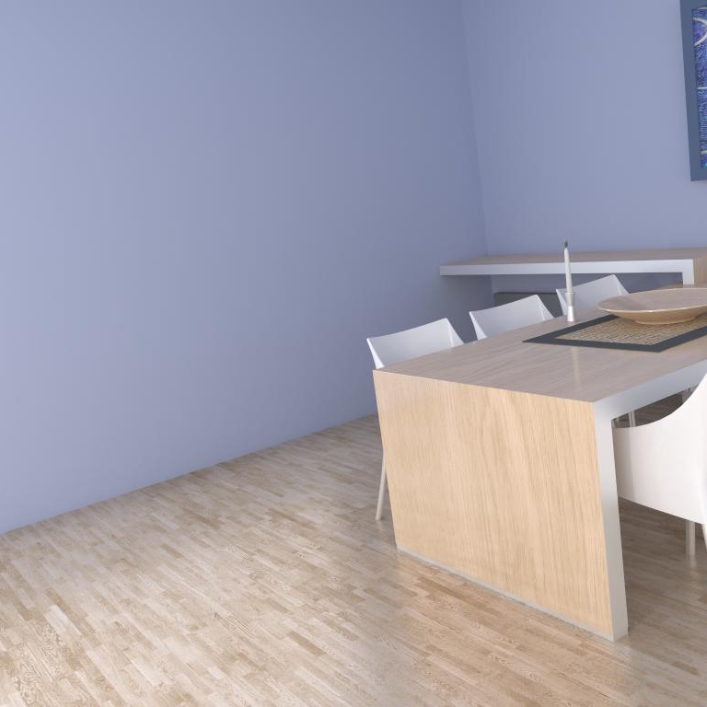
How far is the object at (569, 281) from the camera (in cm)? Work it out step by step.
Edge pixels: (567, 240), (571, 322)
Real span ≈ 34.4 cm
Span in pixels = √((571 − 567)² + (322 − 240)²) = 82 px
Focal length ≈ 820 px
Distance = focal length × real span / span in pixels = 820 × 34.4 / 82 = 344.0 cm
